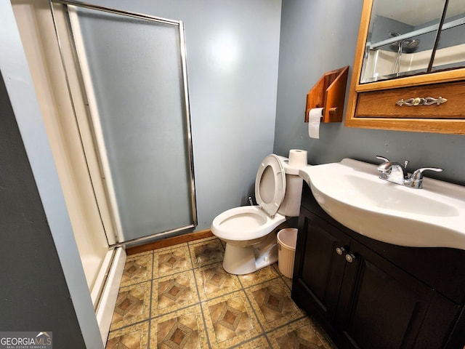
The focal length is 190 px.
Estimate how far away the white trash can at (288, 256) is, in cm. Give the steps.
Endpoints: (288, 228), (284, 276)
Physical size ≈ 35.6 cm
Size in the image = √((288 − 284)² + (276 − 228)²) = 48 px
Depth = focal length × physical size / size in the image = 190 × 35.6 / 48 = 140.9 cm
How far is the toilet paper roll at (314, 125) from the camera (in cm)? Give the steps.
Endpoints: (316, 107), (313, 138)
Physical size ≈ 18.3 cm
Size in the image = √((316 − 313)² + (138 − 107)²) = 31 px
Depth = focal length × physical size / size in the image = 190 × 18.3 / 31 = 112.2 cm
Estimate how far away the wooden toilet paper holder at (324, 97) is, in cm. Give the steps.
Endpoints: (334, 69), (326, 123)
Physical size ≈ 31.0 cm
Size in the image = √((334 − 326)² + (123 − 69)²) = 55 px
Depth = focal length × physical size / size in the image = 190 × 31.0 / 55 = 107.1 cm
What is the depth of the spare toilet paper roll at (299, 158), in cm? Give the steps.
Endpoints: (288, 158), (307, 158)
Physical size ≈ 12.8 cm
Size in the image = 307 − 288 = 19 px
Depth = focal length × physical size / size in the image = 190 × 12.8 / 19 = 128.0 cm
